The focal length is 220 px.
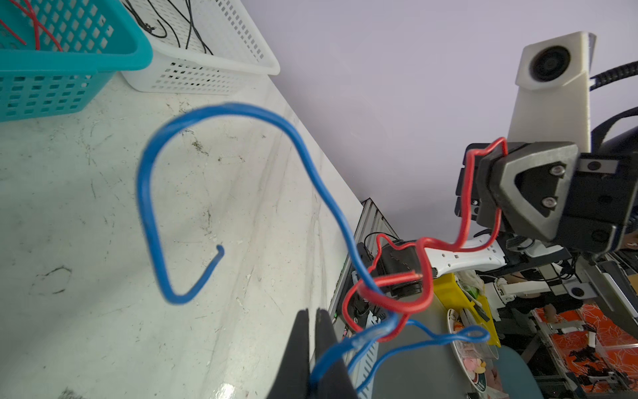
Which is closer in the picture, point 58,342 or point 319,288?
point 58,342

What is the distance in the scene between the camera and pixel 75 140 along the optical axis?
0.23 m

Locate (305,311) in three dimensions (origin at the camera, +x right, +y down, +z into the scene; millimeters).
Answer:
(-4, 50, 105)

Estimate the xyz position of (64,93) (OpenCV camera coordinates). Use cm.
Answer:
(-22.4, -8.7, 20.2)

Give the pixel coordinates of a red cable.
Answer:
[389, 300]

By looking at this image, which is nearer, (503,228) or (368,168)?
(503,228)

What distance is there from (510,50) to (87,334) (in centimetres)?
77.8

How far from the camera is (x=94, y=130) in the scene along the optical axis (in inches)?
9.95

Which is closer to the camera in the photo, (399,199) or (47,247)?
(47,247)

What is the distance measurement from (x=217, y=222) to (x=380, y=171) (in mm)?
513

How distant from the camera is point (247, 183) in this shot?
1.249ft

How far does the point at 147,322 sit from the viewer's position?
21.2 centimetres

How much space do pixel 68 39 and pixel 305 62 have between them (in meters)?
0.51

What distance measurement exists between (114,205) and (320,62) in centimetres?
57.1

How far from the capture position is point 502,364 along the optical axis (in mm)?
1338

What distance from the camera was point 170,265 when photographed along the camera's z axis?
24.7 centimetres

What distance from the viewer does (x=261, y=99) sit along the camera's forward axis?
0.54 m

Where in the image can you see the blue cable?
(142, 193)

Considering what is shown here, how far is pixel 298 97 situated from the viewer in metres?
0.68
